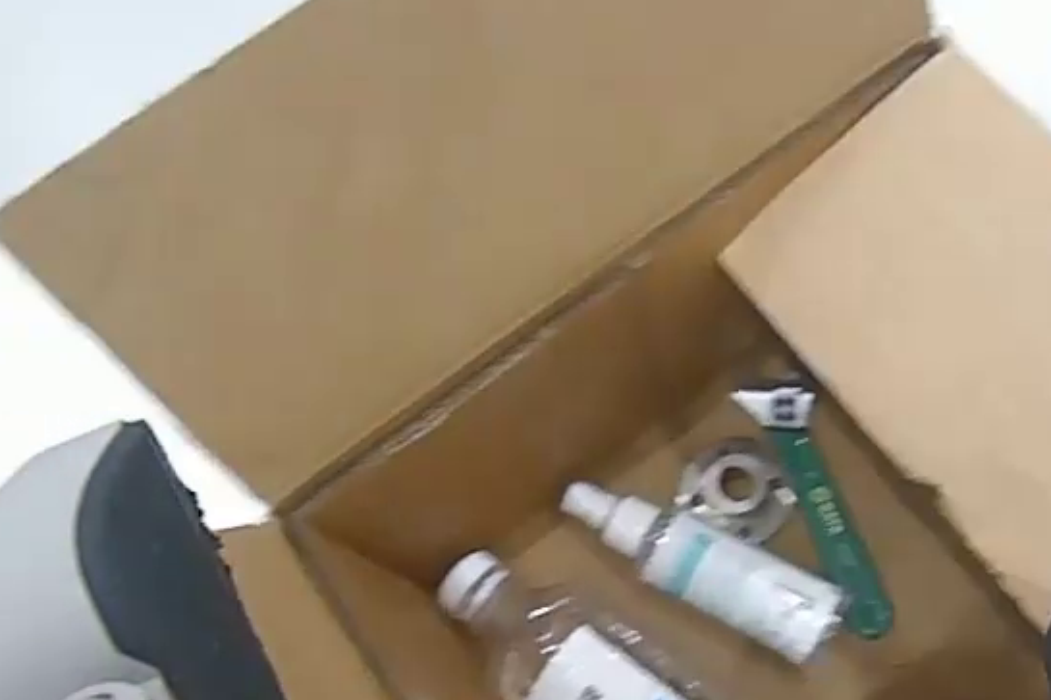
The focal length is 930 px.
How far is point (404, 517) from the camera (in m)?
0.369
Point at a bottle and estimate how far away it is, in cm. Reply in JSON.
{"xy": [681, 554], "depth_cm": 41.2}
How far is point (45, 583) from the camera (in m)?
0.080
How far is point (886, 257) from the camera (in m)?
0.339
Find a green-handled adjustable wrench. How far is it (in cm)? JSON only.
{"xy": [783, 413], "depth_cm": 45.8}
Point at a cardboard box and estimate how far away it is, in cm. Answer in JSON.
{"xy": [646, 130], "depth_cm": 31.5}
